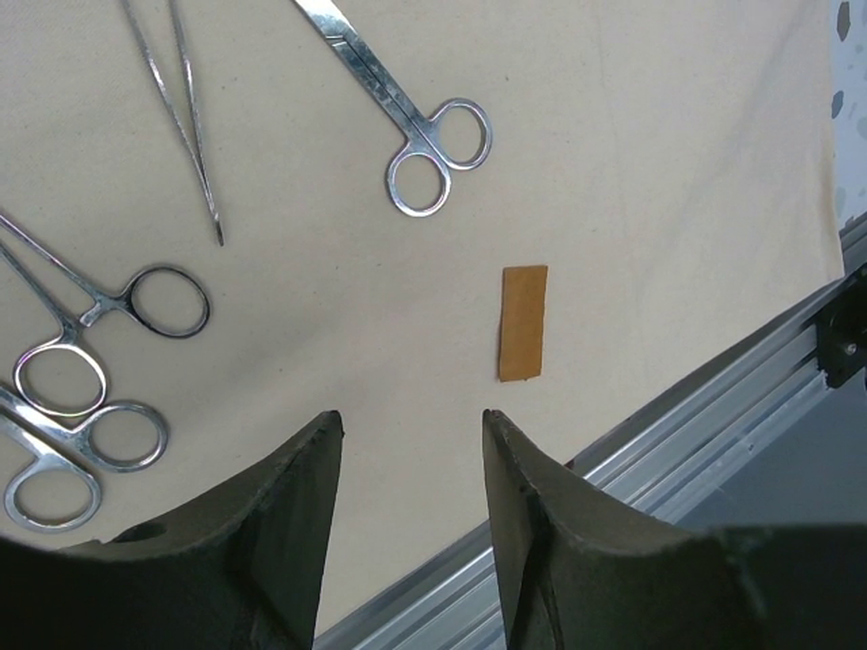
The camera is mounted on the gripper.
(1) Determine if the end effector, advanced 0.2 m along its pointing direction, would still be short of the scissors.
A: No
B: Yes
Solution: A
(2) What's the lateral misalignment of the orange strip relative to the jaws?
A: 0.048 m left
B: 0.048 m right
Solution: B
(3) How far back from the lens is the orange strip?
A: 0.254 m
B: 0.422 m
Solution: A
(4) Identify the one nearer the gripper fingertips: the tweezers or the cloth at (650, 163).
A: the cloth
B: the tweezers
Solution: B
(5) Sideways, where's the scissors compared to the fingertips?
Solution: 0.005 m left.
